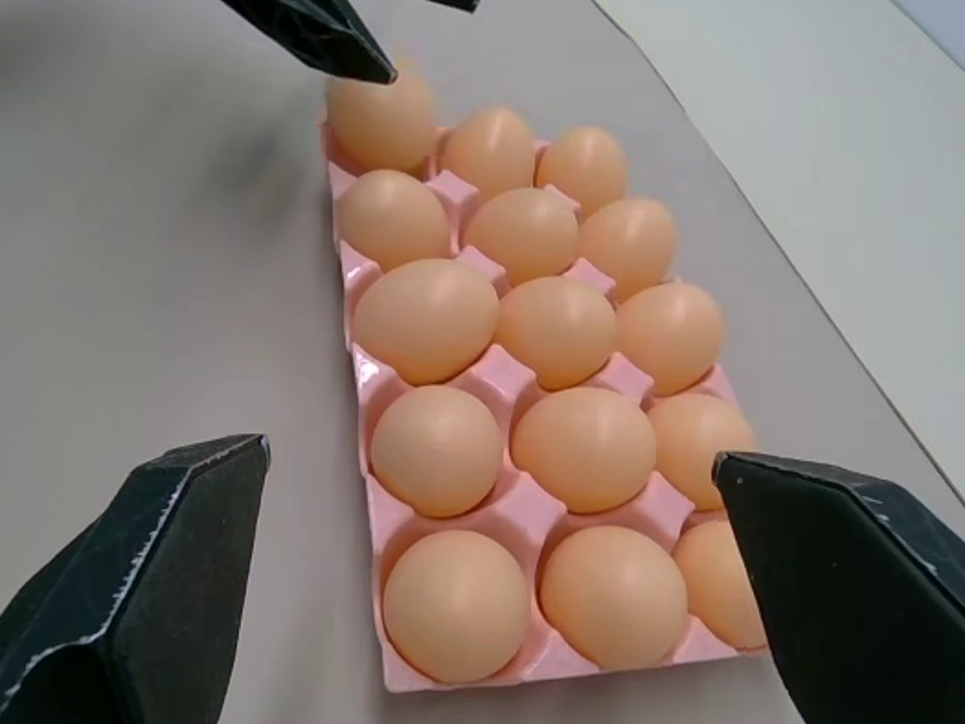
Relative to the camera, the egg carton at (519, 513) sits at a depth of 0.207 meters.
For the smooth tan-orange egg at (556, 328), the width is 0.039 meters.
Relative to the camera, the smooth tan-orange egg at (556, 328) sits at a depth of 0.235 meters.
